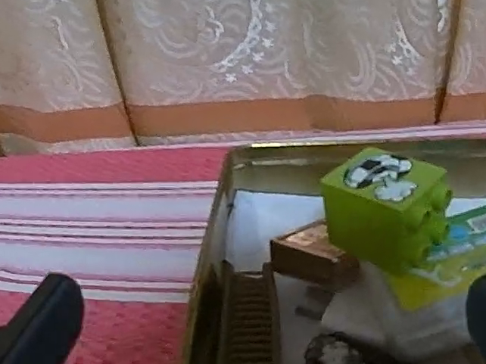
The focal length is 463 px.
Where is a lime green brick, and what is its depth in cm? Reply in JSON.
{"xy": [384, 211], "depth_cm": 15.9}
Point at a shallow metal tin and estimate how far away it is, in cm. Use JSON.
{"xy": [204, 256], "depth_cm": 18.2}
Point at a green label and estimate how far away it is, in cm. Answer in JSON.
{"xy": [482, 264], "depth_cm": 16.2}
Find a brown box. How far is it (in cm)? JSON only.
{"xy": [312, 252], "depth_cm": 19.8}
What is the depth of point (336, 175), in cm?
17.8
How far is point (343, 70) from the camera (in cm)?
38.4
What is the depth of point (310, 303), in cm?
20.7
